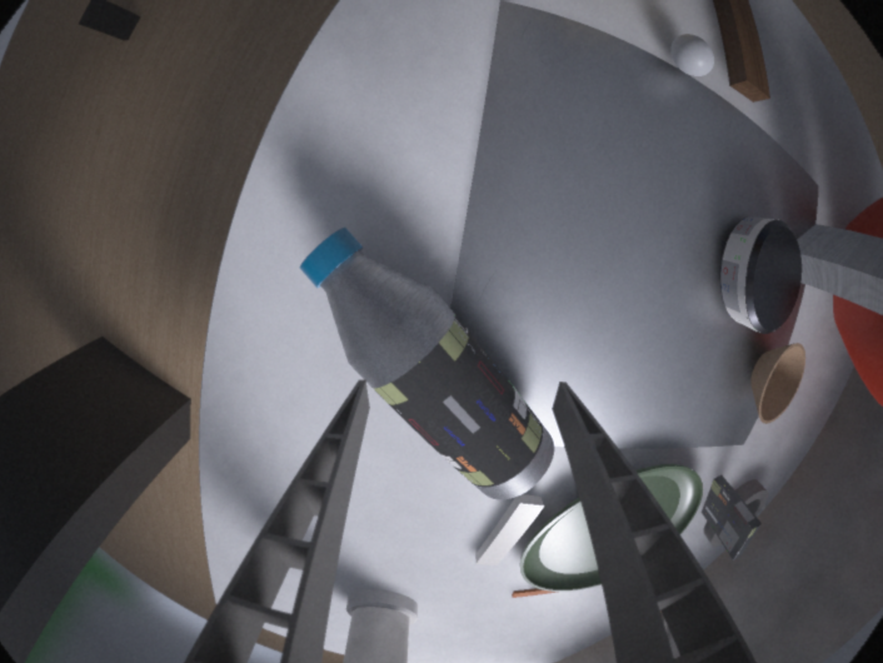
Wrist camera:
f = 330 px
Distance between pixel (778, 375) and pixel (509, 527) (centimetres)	30.4 cm
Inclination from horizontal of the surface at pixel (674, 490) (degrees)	2°
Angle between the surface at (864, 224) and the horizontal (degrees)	58°
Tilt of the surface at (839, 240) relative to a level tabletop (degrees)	90°
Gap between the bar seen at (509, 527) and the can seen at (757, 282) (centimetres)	21.1 cm
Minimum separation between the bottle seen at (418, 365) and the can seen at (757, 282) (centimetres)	16.5 cm
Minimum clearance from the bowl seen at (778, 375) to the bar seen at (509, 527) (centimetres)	21.1 cm
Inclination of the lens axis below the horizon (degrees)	71°
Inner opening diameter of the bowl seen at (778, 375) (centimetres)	7.4 cm
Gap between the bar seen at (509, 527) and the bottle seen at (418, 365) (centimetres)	5.9 cm
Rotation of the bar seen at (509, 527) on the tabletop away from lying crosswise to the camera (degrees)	73°
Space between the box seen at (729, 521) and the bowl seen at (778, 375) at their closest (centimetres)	8.9 cm
